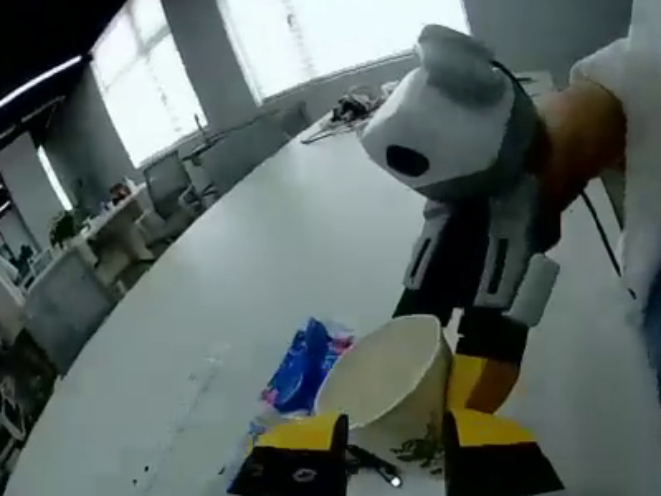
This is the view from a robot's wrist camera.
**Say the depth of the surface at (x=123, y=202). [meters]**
Estimated at 2.943 m.

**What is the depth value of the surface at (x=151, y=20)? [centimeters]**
257.0 cm.

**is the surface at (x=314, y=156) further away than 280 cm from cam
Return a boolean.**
False

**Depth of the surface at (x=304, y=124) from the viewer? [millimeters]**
Around 2571 mm.

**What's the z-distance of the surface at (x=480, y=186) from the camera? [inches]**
About 6.1 in from the camera.

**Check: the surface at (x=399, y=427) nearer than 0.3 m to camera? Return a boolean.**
True

